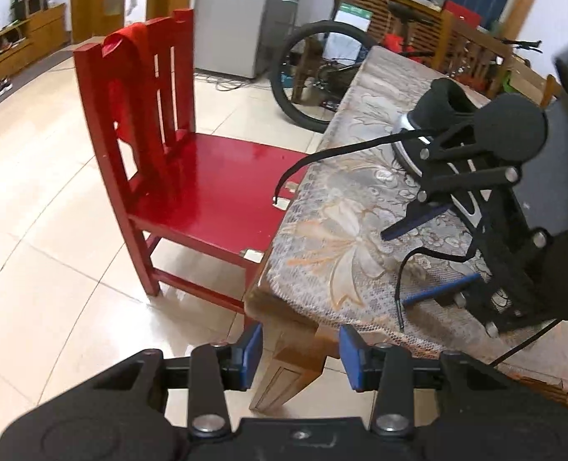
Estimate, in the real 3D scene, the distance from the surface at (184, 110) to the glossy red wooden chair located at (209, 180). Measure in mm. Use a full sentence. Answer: The glossy red wooden chair located at (209, 180) lies at a distance from the surface at (184, 110) of about 242 mm.
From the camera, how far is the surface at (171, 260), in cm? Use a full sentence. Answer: Seen from the camera, the surface at (171, 260) lies at a depth of 103.3 cm.
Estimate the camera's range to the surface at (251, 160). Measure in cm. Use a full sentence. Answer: The estimated depth of the surface at (251, 160) from the camera is 82.1 cm.
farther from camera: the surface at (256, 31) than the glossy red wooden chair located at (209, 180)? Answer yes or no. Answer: yes
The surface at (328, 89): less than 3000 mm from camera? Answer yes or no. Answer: yes
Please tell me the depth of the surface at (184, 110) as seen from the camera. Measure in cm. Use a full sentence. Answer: Measured from the camera, the surface at (184, 110) is 80.5 cm away.
